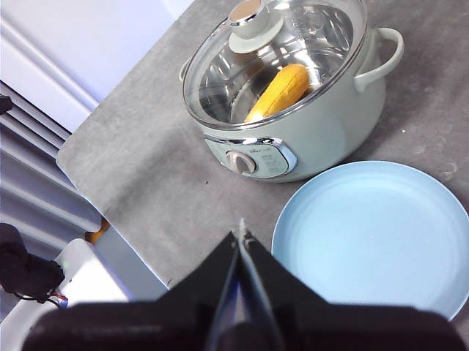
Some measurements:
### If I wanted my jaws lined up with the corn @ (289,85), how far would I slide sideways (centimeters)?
For the corn @ (289,85): 6.4 cm to the right.

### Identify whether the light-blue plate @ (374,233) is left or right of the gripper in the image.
Confirmed: right.

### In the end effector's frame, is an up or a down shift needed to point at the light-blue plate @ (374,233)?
For pointing at the light-blue plate @ (374,233), the required vertical shift in the gripper's frame is down.

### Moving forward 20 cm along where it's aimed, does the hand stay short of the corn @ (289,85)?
yes

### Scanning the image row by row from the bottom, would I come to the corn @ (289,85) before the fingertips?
No.

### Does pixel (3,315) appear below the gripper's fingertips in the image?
Yes.

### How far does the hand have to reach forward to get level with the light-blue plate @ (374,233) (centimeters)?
That'd be 19.9 cm.

